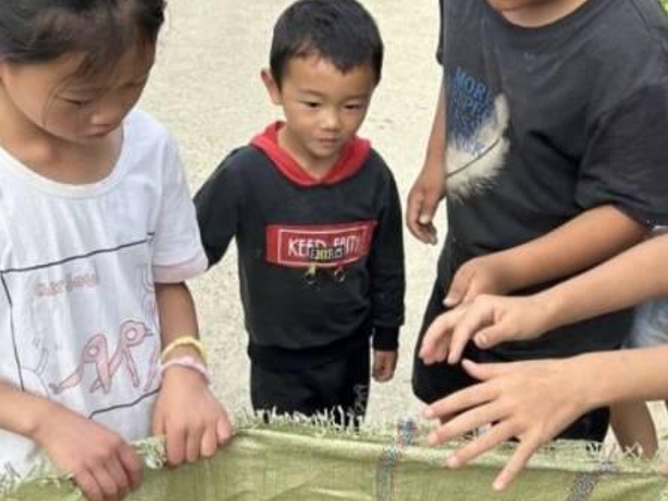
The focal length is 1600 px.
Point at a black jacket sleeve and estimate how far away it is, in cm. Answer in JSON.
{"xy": [387, 268], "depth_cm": 195.7}
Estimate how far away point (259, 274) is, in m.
1.907
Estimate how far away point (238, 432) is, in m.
1.518
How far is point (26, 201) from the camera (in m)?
1.458
